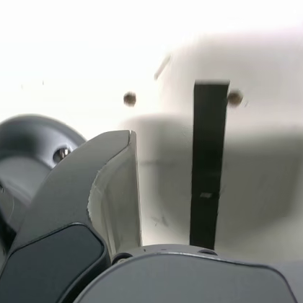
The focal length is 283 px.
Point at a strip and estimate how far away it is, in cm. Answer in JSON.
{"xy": [209, 159], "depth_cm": 19.0}
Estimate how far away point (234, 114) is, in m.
0.172
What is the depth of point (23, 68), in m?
0.189
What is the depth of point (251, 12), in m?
0.145
